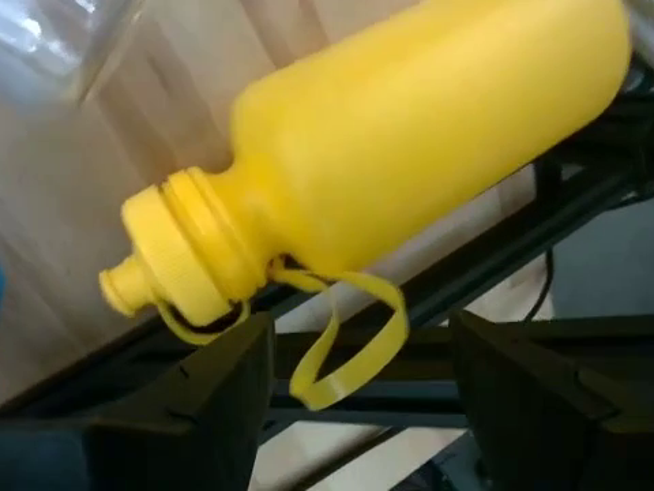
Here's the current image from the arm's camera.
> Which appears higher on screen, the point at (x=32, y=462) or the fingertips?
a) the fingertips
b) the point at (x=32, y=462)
a
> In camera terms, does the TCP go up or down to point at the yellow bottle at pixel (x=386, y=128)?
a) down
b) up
b
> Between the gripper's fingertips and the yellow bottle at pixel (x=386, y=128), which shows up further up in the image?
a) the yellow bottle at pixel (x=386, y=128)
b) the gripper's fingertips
a
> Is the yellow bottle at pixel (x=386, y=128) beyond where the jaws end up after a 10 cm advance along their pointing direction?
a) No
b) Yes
a
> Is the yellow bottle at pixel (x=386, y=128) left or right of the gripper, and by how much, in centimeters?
right: 0.8 cm
